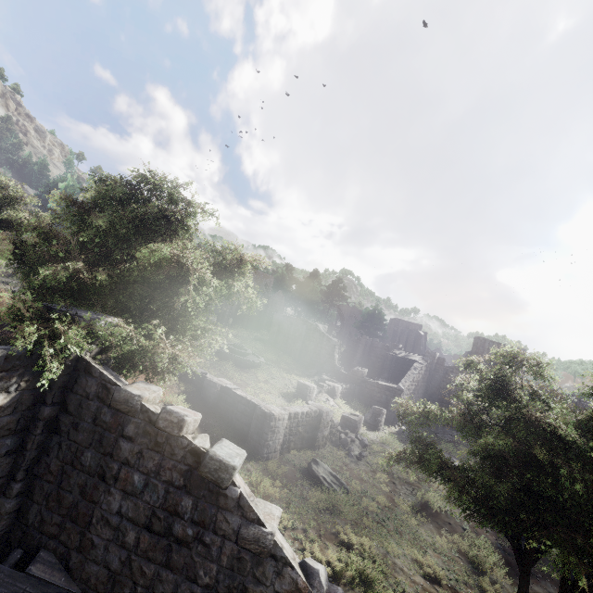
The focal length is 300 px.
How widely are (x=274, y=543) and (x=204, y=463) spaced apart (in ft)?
6.54

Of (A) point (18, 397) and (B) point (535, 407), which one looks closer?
(A) point (18, 397)

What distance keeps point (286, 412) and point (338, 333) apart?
47962mm

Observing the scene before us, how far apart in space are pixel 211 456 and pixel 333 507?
429 inches

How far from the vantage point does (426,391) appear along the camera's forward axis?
37.9 m

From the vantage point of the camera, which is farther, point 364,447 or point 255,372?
point 255,372

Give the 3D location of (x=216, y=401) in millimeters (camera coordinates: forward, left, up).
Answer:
(18594, 5026, -6595)

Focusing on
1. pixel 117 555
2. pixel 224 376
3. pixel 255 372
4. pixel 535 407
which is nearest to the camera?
pixel 117 555

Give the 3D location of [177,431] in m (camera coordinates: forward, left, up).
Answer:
(6.17, 2.48, -2.80)

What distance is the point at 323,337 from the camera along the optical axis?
38469mm

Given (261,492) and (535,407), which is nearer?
(535,407)

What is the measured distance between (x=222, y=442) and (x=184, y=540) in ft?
6.01

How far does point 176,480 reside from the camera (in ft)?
19.9

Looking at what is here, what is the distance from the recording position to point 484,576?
1291 centimetres

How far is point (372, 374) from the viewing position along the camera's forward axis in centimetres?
4306

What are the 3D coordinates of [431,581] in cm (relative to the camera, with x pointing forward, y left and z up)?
(1165, -530, -1119)

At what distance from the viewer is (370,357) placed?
4388 cm

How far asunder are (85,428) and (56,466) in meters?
1.00

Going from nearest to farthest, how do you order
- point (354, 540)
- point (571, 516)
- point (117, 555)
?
point (117, 555), point (571, 516), point (354, 540)

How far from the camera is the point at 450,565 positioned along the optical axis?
42.4ft

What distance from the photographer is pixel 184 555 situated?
19.1 ft

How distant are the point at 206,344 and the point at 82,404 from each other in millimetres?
4400

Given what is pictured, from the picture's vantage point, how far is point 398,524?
14398 millimetres
